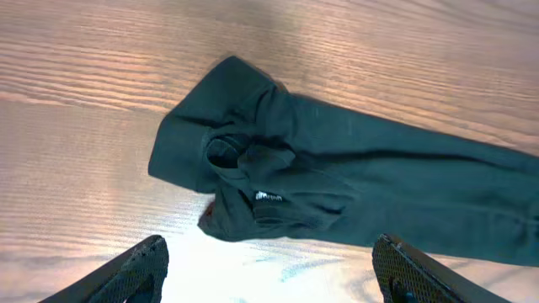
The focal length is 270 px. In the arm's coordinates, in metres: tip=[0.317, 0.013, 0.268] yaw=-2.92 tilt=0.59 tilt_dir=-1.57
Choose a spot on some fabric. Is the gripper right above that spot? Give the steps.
Fabric: at (321, 172)
Spot straight below the gripper: (240, 201)
Offset right in the image ≈ 0.110 m
Offset up in the image ≈ 0.041 m
Image right, in the arm's axes = (cos(yaw), sin(yaw)) = (cos(-2.92), sin(-2.92)) = (-0.976, -0.220)
Image up, in the arm's axes = (-sin(yaw), cos(yaw)) = (0.220, -0.976)
Move = offset right × image right + offset up × image up = 0.110 × (-0.976, -0.220) + 0.041 × (0.220, -0.976) = (-0.098, -0.064) m
Target = tip + move = (0.317, 0.013) + (-0.098, -0.064) = (0.219, -0.051) m
Distance to move = √((-0.098)² + (-0.064)²) = 0.117 m
Lined up (within 0.02 m)? 0.117 ≥ 0.02, so no
